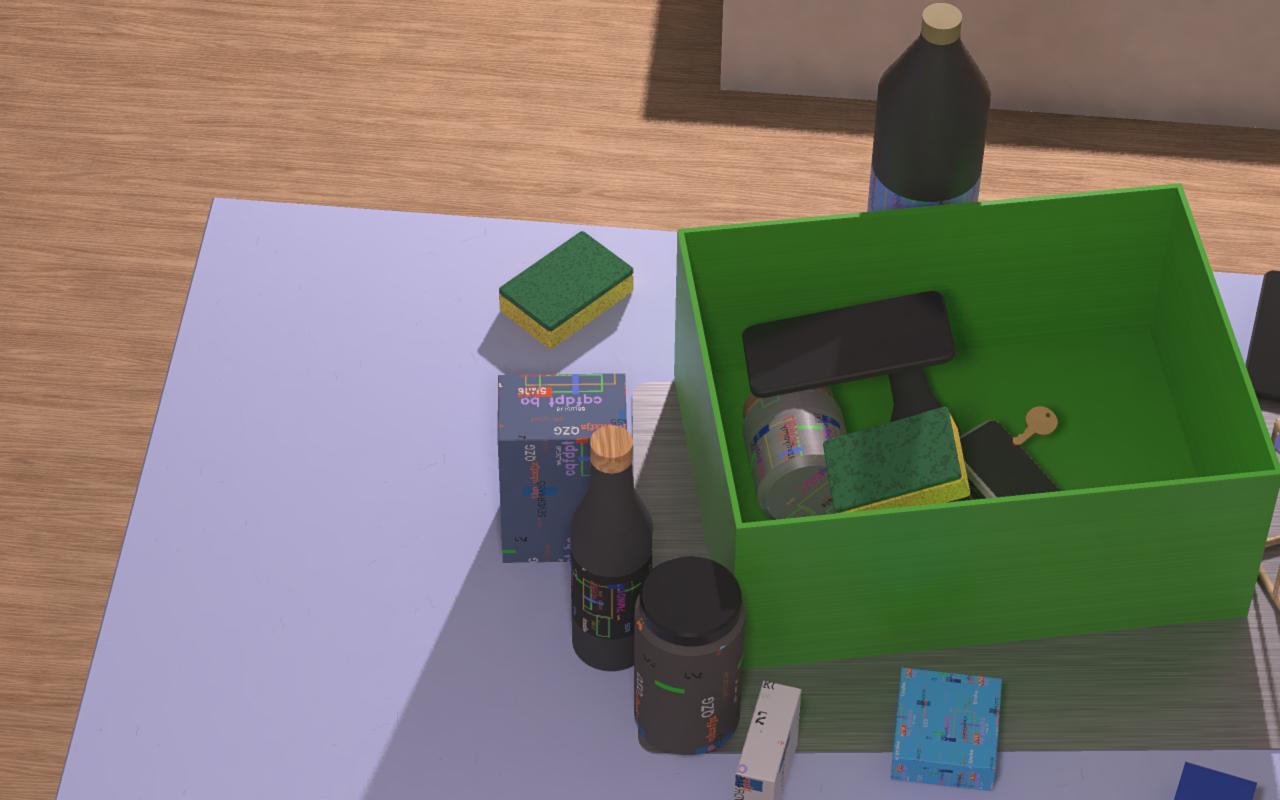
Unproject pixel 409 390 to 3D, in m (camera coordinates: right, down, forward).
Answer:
(-0.187, -0.008, 2.555)

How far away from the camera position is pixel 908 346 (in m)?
2.402

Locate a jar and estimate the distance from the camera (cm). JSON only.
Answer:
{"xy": [688, 655], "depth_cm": 222.0}

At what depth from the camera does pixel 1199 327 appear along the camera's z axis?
8.028 feet

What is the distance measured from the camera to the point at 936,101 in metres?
2.416

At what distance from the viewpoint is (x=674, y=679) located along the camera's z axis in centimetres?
224.4

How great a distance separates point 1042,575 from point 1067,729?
0.116 m

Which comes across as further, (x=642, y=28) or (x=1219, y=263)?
(x=642, y=28)

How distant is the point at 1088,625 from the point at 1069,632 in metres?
0.015

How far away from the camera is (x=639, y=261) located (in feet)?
8.701

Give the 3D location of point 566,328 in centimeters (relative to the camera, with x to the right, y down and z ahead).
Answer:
(-6.0, -5.9, 258.2)

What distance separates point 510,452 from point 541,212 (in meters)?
1.669

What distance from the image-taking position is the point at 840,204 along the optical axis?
157.39 inches

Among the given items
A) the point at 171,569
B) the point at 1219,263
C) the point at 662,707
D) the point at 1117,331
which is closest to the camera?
the point at 662,707

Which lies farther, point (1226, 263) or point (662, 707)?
point (1226, 263)

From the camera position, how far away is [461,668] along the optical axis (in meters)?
2.371

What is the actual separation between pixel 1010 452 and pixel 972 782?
0.941 feet

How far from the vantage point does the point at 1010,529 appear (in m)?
2.285

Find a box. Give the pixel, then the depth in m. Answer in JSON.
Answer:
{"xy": [769, 744], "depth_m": 2.240}
